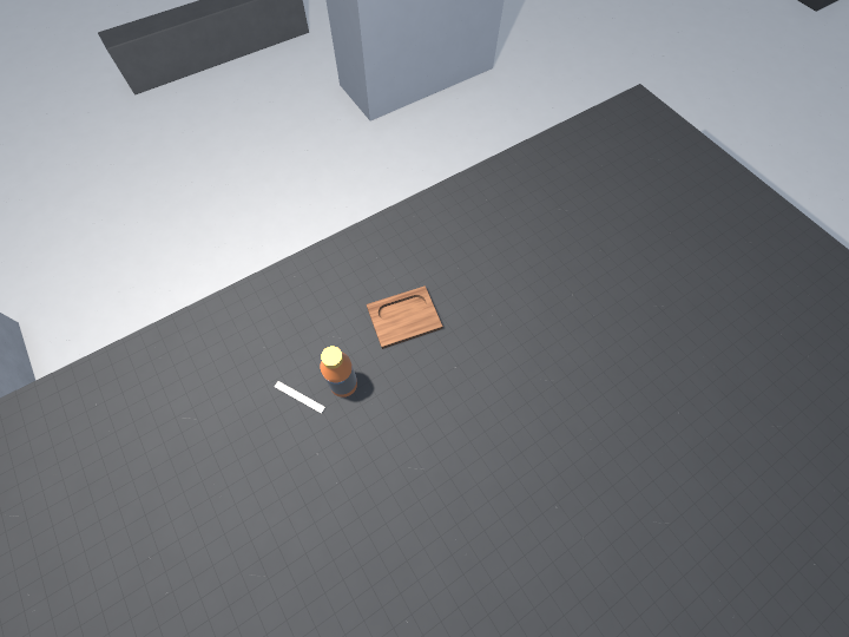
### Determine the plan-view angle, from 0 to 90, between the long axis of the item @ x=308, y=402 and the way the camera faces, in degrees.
64°

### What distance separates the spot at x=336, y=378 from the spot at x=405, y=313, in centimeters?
20 cm

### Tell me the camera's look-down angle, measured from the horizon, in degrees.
64°

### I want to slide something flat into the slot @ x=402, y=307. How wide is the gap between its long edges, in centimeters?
3 cm

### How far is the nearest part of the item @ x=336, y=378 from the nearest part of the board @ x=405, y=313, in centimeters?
7 cm

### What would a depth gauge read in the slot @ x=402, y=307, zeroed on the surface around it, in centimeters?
1 cm

